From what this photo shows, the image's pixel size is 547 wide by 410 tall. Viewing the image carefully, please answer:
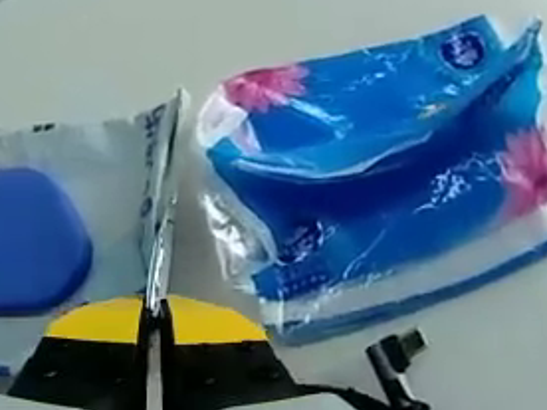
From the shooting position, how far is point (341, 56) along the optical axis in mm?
175

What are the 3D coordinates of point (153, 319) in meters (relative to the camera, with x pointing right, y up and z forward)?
(-0.031, -0.033, 0.110)

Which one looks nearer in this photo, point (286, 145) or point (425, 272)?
point (425, 272)

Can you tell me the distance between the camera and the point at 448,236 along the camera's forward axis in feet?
0.453

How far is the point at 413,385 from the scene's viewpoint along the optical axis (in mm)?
126

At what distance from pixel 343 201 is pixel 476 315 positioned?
0.065 meters

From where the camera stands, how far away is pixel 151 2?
24.2 cm

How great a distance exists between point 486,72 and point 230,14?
0.150 metres

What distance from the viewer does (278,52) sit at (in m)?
0.199

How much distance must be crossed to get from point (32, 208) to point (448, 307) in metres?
0.173

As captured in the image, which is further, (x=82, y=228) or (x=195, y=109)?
(x=195, y=109)

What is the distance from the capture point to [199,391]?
0.076 meters

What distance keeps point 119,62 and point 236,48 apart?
0.239 feet

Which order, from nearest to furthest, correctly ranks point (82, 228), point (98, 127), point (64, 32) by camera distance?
point (82, 228) → point (98, 127) → point (64, 32)

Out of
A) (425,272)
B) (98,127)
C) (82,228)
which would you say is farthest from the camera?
(98,127)

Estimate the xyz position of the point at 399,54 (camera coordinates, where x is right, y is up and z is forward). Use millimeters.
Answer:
(59, 62, 172)

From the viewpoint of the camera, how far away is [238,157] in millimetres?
138

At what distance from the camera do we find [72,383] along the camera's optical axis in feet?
0.232

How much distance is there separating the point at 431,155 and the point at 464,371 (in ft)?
0.243

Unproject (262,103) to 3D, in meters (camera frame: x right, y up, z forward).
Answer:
(-0.004, 0.041, 0.169)

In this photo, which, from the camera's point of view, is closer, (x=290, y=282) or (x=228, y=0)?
(x=290, y=282)

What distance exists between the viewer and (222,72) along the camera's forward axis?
20.0 centimetres

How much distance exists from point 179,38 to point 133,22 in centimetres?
4.4
